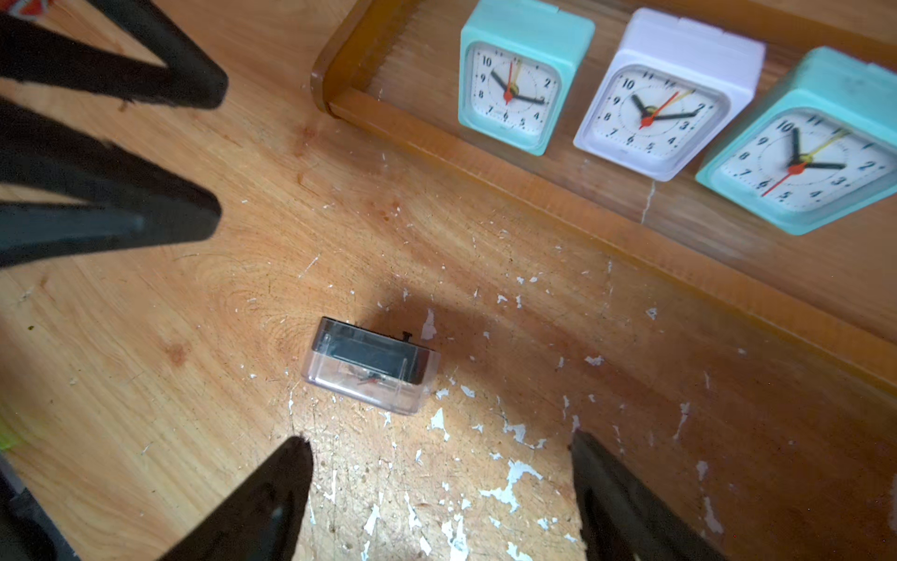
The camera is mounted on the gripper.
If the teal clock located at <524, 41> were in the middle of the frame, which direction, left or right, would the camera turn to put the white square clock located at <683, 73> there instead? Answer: right
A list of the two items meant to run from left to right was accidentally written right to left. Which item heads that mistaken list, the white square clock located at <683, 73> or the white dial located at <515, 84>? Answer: the white square clock
